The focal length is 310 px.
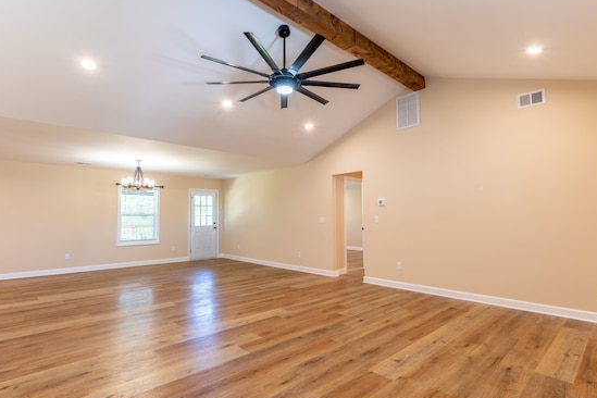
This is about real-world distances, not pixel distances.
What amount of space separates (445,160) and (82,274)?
7790mm

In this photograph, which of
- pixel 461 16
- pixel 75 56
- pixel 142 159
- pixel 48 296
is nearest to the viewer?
pixel 461 16

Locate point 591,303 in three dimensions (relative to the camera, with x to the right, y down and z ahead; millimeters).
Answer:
(3433, 1231, 3465)

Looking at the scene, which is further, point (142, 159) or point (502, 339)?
point (142, 159)

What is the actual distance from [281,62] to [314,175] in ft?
10.5

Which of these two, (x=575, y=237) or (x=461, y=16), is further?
(x=575, y=237)

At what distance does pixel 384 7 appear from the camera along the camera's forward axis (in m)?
2.86

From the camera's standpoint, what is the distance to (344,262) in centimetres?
662

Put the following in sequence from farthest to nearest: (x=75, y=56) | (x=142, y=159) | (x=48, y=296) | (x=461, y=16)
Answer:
(x=142, y=159) > (x=48, y=296) > (x=75, y=56) > (x=461, y=16)

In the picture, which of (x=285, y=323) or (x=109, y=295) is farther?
(x=109, y=295)

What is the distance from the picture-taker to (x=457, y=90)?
4.63 m

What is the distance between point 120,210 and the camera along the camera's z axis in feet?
26.2

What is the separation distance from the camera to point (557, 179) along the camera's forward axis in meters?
3.70

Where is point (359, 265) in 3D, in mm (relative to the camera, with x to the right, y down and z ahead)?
(1517, 1657, 7524)

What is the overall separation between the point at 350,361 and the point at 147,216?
7452mm

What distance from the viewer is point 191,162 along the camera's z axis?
6.93 m

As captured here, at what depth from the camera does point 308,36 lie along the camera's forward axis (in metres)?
3.53

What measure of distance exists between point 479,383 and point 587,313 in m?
2.38

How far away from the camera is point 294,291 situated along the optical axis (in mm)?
5119

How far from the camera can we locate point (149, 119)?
433 centimetres

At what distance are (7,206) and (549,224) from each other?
9618mm

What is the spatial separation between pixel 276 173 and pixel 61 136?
4.29 metres

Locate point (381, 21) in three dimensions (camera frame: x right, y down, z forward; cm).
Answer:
(86, -184, 317)
